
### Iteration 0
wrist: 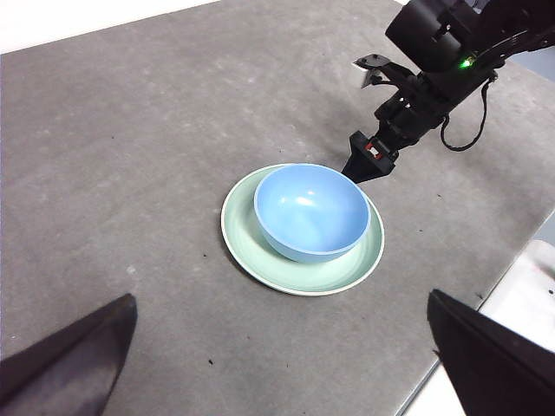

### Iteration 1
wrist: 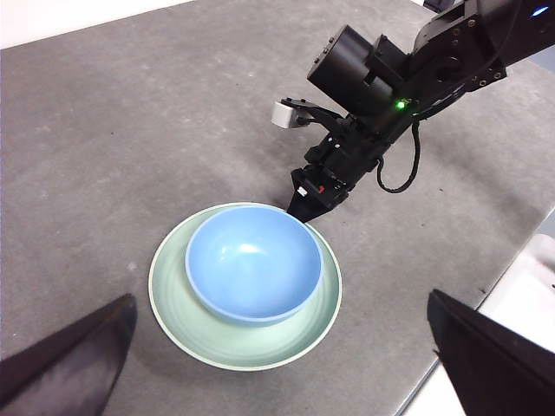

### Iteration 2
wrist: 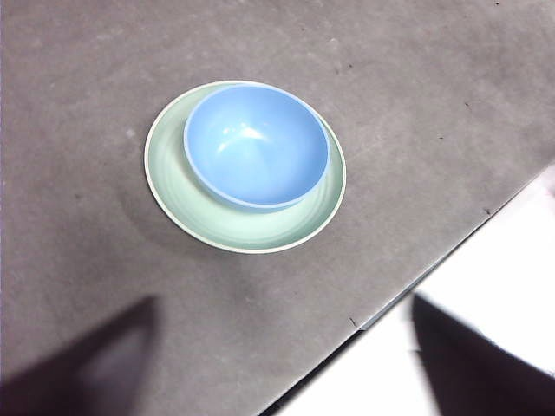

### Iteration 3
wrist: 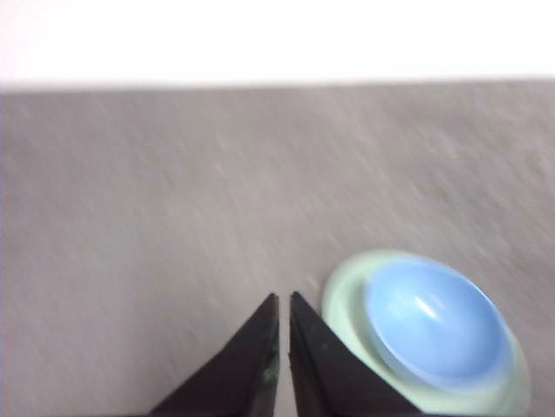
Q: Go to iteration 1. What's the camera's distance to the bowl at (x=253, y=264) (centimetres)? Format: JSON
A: {"result_cm": 44.3}
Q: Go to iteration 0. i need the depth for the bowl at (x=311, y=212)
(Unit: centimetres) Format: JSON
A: {"result_cm": 50.9}
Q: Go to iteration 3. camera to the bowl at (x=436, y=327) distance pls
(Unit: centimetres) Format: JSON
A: {"result_cm": 43.6}
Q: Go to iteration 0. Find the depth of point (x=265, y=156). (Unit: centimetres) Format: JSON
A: {"result_cm": 58.1}
